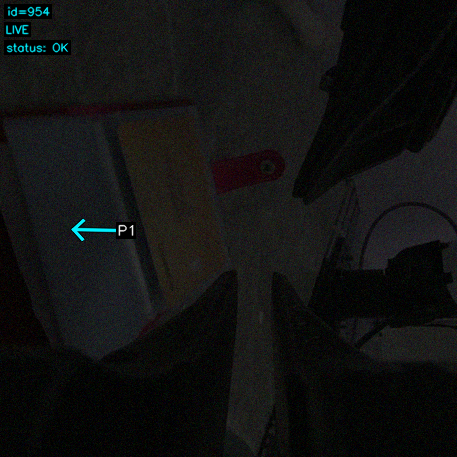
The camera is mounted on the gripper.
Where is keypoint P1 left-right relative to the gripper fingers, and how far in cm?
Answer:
6.4 cm to the left.
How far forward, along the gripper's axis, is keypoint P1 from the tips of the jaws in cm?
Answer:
1.0 cm.
